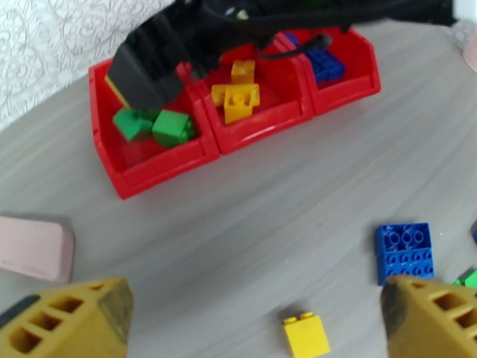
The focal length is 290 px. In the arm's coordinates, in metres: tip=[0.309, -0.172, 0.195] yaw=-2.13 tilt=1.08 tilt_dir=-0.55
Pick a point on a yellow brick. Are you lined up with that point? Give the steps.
Yellow brick: at (306, 336)
Spot straight below the gripper: (251, 321)
Error right in the image ≈ 0.047 m
Error up in the image ≈ -0.018 m
Image right, in the arm's axes = (cos(yaw), sin(yaw)) = (cos(-2.13), sin(-2.13)) = (-0.531, -0.848)
Image up, in the arm's axes = (-sin(yaw), cos(yaw)) = (0.848, -0.531)
Move = error right × image right + error up × image up = 0.047 × (-0.531, -0.848) + (-0.018) × (0.848, -0.531) = (-0.040, -0.030) m
Target = tip + move = (0.309, -0.172) + (-0.040, -0.030) = (0.269, -0.202) m
Length of the move = √((-0.040)² + (-0.030)²) = 0.050 m
Lined up (within 0.02 m)? 0.050 ≥ 0.02, so no
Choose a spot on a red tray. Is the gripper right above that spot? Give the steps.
Red tray: at (161, 169)
Spot straight below the gripper: (251, 321)
Error right in the image ≈ -0.093 m
Error up in the image ≈ 0.146 m
Image right, in the arm's axes = (cos(yaw), sin(yaw)) = (cos(-2.13), sin(-2.13)) = (-0.531, -0.848)
Image up, in the arm's axes = (-sin(yaw), cos(yaw)) = (0.848, -0.531)
Move = error right × image right + error up × image up = -0.093 × (-0.531, -0.848) + 0.146 × (0.848, -0.531) = (0.173, 0.001) m
Target = tip + move = (0.309, -0.172) + (0.173, 0.001) = (0.482, -0.171) m
Length of the move = √(0.173² + 0.001²) = 0.173 m
Lined up (within 0.02 m)? 0.173 ≥ 0.02, so no
